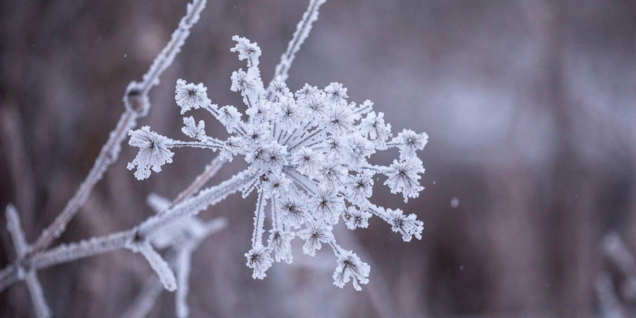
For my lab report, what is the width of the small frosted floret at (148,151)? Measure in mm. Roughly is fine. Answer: Roughly 16 mm.
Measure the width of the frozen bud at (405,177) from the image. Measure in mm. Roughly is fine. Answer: Roughly 15 mm.
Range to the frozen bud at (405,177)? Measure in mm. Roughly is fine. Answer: Roughly 133 mm.
